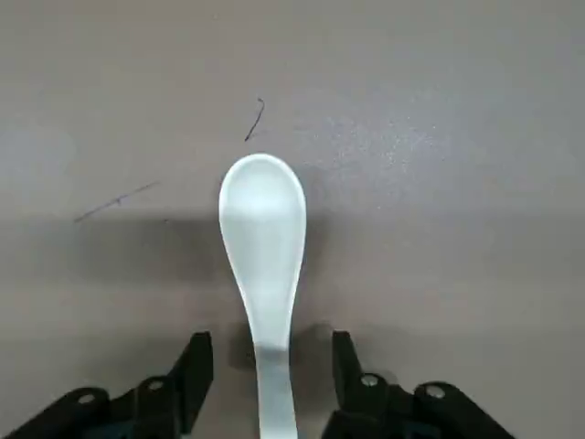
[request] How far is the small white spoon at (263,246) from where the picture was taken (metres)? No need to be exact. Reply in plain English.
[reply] I'd say 0.15m.
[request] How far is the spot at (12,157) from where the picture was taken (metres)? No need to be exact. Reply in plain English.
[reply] About 0.16m.
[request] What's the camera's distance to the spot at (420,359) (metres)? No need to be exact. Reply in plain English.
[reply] Approximately 0.16m.
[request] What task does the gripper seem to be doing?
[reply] It seems to be getting ready to pick up a white spoon.
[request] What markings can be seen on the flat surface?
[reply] Thin dark lines
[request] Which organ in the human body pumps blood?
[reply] The heart
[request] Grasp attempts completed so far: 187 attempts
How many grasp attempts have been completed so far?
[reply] 187 attempts
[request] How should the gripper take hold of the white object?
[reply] Gently, by its narrow handle
